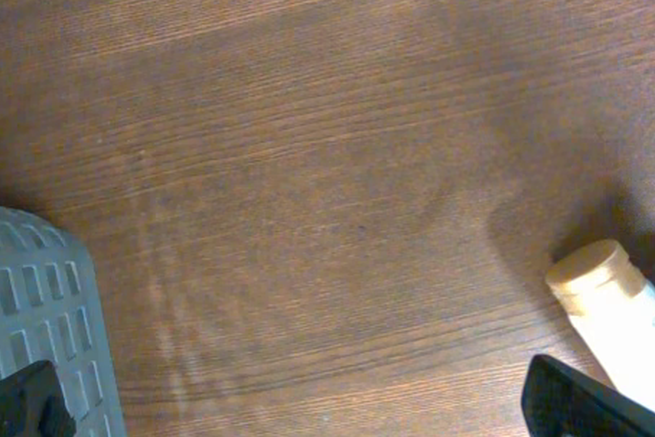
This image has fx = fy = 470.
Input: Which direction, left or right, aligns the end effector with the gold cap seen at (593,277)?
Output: Right
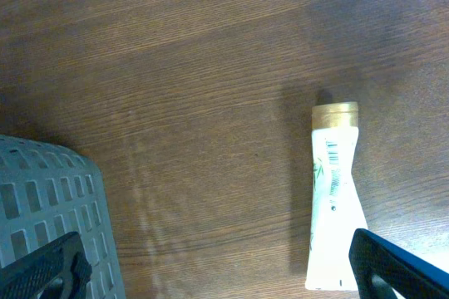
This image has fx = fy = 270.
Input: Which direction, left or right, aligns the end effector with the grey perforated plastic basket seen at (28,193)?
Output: Left
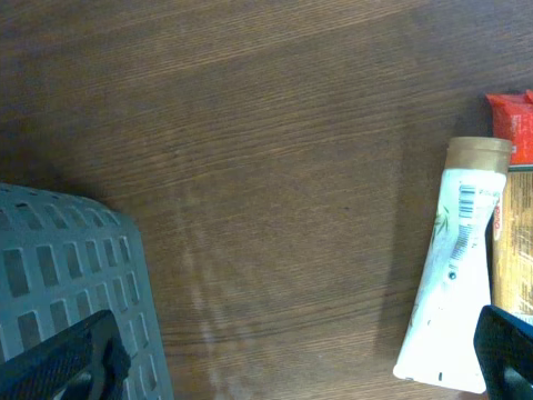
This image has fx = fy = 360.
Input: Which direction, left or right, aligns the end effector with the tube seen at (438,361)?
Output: Right
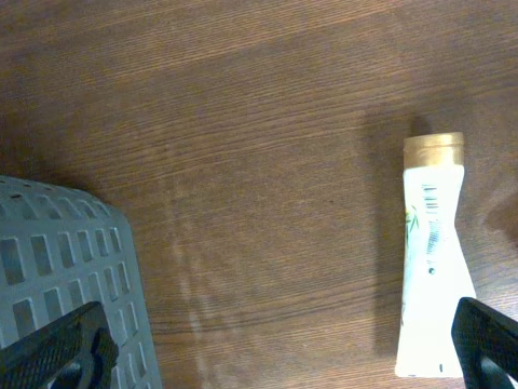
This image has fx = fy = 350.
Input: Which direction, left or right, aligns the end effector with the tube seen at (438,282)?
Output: Right
